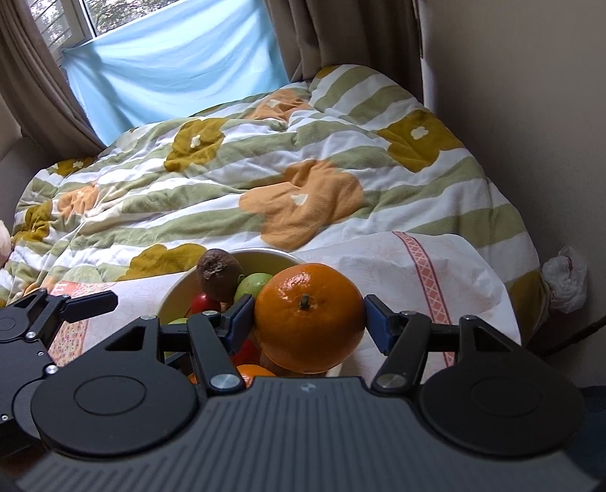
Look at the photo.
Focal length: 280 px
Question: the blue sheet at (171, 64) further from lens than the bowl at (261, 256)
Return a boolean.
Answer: True

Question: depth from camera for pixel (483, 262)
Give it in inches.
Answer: Maybe 9.8 in.

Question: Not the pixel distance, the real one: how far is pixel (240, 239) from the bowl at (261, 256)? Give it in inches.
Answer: approx 12.5 in

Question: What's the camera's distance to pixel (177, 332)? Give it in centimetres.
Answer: Around 8.5 cm.

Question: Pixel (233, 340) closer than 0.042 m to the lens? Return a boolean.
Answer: False

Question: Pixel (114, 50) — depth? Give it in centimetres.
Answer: Its depth is about 95.0 cm.

